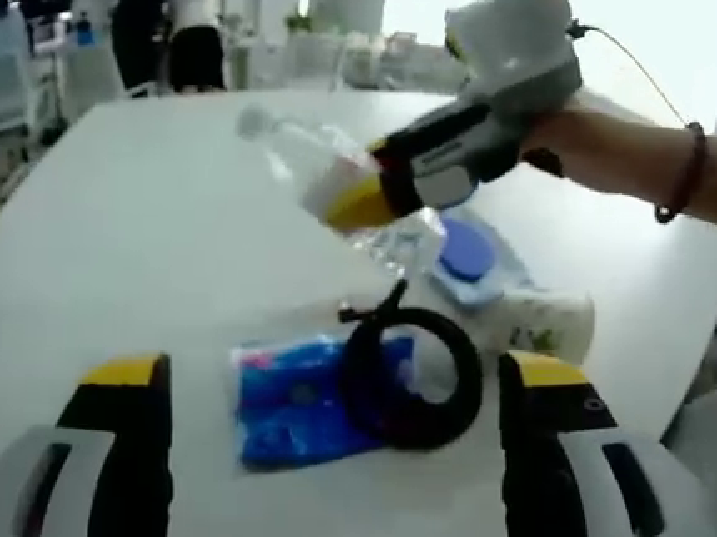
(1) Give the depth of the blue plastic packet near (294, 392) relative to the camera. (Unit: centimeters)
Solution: The camera is 22.2 cm from the blue plastic packet near (294, 392).
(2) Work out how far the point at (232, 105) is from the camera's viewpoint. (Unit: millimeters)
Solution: Looks like 807 mm.
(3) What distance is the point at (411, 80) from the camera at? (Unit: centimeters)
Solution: Its depth is about 254.6 cm.
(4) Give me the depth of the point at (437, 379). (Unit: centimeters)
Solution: 26.7 cm.
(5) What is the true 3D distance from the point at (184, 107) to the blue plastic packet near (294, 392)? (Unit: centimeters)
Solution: About 83.6 cm, straight-line.
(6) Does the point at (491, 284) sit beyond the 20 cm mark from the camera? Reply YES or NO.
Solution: YES
